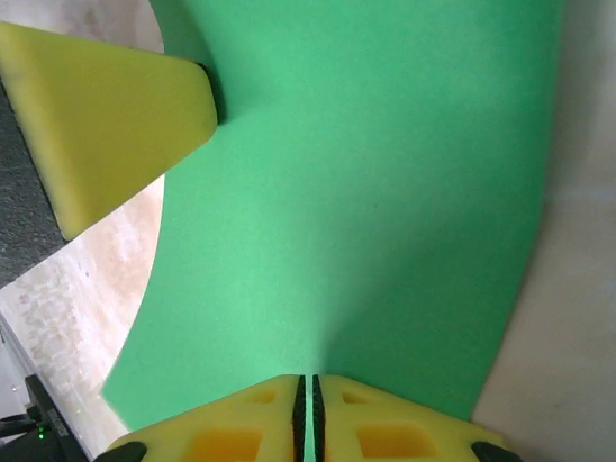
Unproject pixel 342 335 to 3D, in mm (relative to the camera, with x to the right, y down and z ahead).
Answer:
(7, 20, 86)

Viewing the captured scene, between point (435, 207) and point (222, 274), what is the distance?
6.6 centimetres

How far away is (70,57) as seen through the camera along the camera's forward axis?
6.9 cm

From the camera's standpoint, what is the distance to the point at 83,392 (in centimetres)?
29.7

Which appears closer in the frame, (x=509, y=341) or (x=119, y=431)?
(x=509, y=341)

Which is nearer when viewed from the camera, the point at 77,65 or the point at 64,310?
the point at 77,65

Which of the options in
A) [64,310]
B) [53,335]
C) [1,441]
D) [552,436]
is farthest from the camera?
[1,441]

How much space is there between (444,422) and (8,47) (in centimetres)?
8.7

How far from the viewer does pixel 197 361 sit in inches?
5.49

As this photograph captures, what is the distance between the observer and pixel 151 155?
0.273 ft

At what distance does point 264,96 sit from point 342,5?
0.024 metres

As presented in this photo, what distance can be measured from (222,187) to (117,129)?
3.0 cm

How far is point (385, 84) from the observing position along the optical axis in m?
0.064

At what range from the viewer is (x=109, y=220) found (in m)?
0.170

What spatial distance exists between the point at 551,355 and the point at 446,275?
1.7 centimetres

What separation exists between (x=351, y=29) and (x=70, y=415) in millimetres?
408

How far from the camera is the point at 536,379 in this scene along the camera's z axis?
60 mm

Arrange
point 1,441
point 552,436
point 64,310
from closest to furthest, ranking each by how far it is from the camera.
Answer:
point 552,436 → point 64,310 → point 1,441

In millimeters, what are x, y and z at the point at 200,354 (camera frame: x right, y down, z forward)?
(-33, 38, 136)

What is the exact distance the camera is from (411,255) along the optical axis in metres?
0.069

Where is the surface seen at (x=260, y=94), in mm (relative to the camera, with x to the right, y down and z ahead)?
(-9, -26, 85)

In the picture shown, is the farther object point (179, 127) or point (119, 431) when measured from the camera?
point (119, 431)

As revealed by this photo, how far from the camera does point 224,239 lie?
0.356ft
